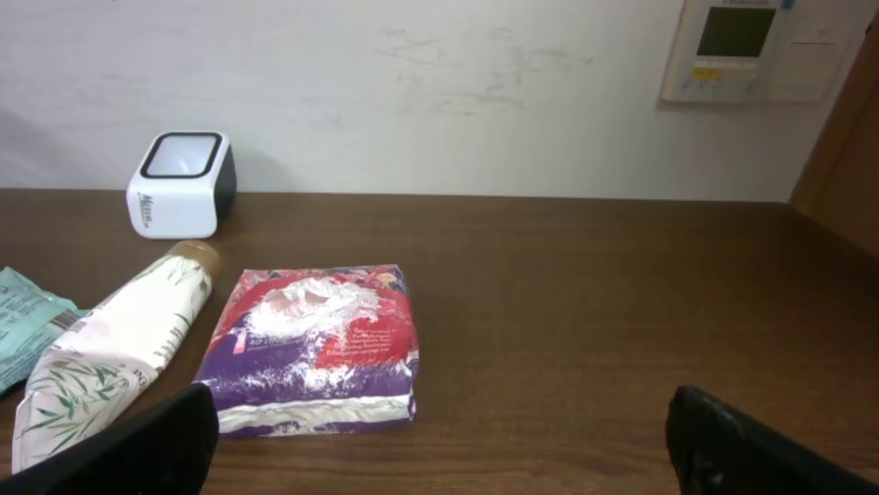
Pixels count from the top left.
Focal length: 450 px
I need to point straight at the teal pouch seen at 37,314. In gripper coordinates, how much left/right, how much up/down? Left 285 millimetres and down 104 millimetres.
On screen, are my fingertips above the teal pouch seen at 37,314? No.
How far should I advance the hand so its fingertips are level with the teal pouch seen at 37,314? 192 millimetres.
